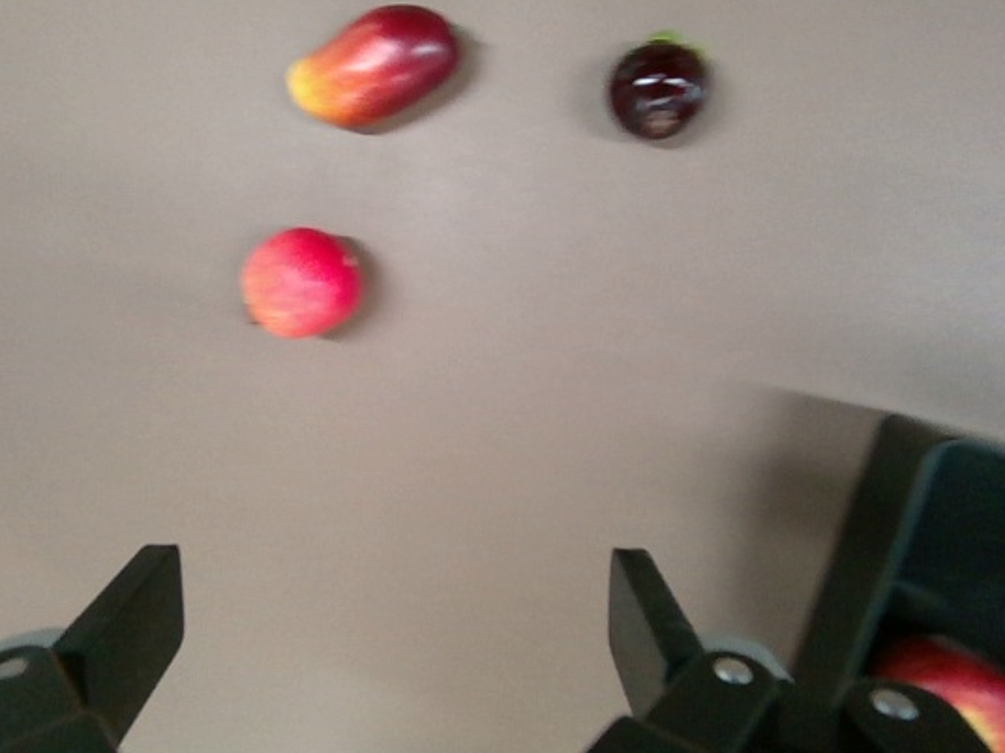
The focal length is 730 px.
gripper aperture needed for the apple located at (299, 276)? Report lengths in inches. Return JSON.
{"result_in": 3.1}
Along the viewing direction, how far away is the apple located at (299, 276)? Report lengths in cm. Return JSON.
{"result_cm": 48.1}
